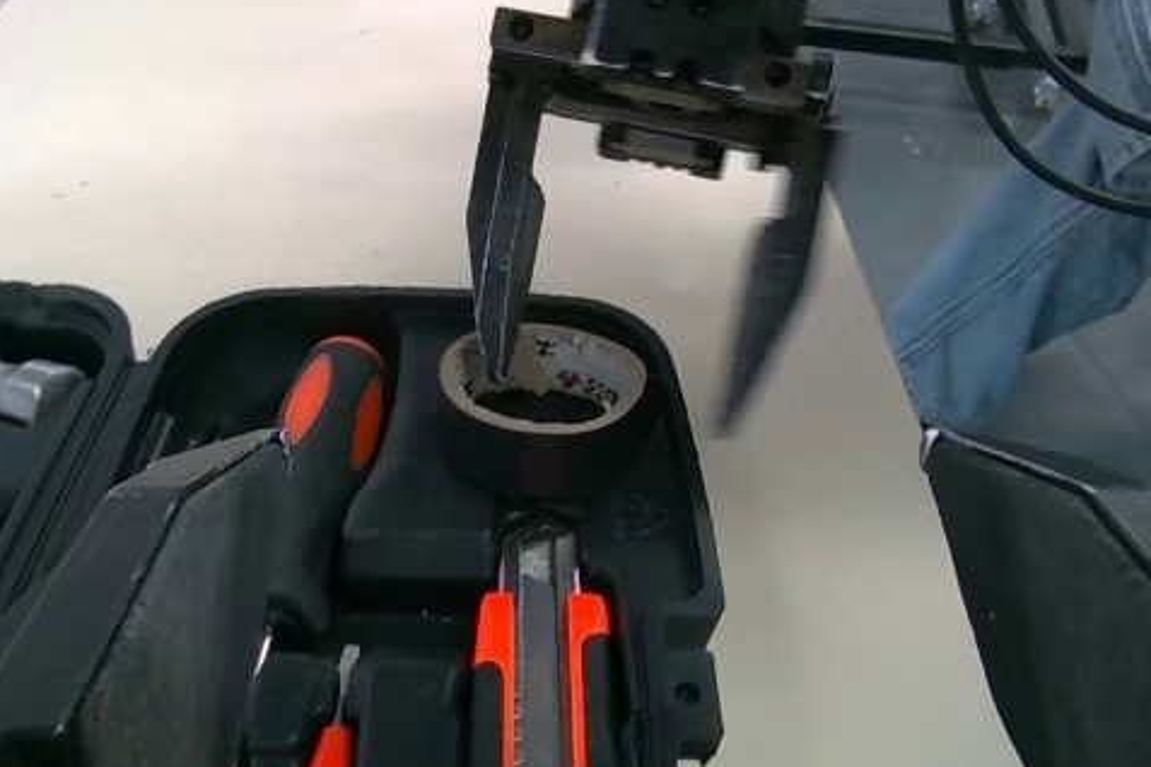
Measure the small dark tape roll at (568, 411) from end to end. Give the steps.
Actual size ~ 5.0 cm
Edge pixels: (440, 411), (643, 411)
Size in pixels = 643 - 440 = 203 px
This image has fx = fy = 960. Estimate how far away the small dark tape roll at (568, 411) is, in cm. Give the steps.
Depth = focal length * actual size / size in pixels = 960 * 5.0 / 203 = 23.6 cm
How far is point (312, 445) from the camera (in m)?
0.232
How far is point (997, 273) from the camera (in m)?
1.001
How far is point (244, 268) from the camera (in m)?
0.322
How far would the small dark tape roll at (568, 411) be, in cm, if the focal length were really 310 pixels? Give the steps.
Depth = focal length * actual size / size in pixels = 310 * 5.0 / 203 = 7.6 cm
